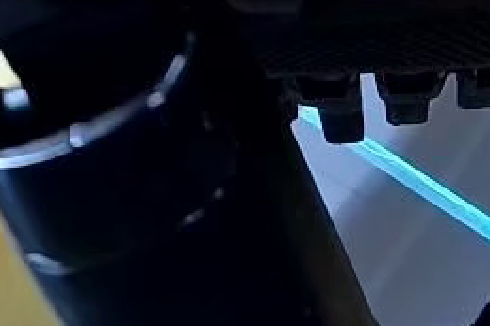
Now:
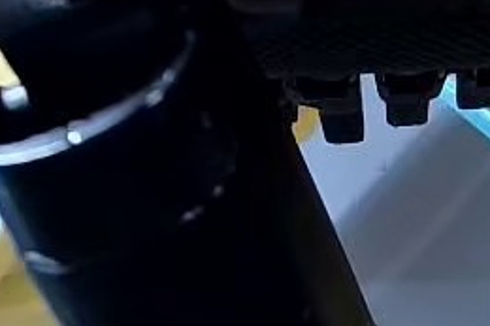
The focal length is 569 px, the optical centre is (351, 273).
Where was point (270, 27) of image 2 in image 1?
on the gripper
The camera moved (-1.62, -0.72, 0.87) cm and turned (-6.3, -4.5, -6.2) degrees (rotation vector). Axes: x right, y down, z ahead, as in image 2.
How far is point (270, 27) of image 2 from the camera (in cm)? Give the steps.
Same point in image 1: it moves with the camera, so can't triangulate
Estimated depth ~ 6.3 cm
